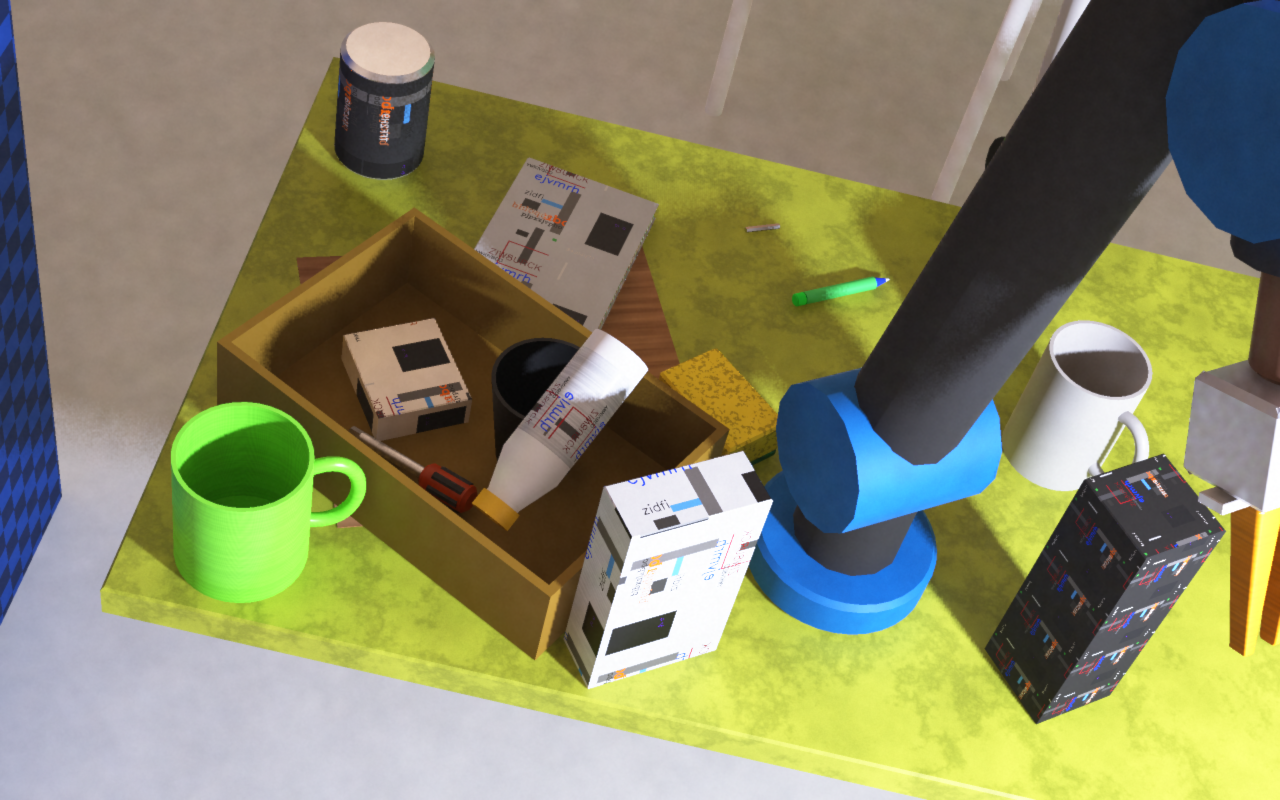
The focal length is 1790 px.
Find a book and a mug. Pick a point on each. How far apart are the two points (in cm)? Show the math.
Book: pixel (568, 239), depth: about 144.2 cm
Mug: pixel (248, 475), depth: about 122.2 cm
Offset in the image plane: about 27.7 cm
Depth offset = 144.2 - 122.2 = 22.0 cm
Total distance = sqrt(offset in the image plane^2 + depth offset^2) = sqrt(27.7^2 + 22.0^2) = 35.4 cm
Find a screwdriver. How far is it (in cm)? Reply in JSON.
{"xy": [428, 475], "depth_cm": 125.3}
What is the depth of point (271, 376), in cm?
121.9
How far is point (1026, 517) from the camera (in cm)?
135.9
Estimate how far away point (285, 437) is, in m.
1.181
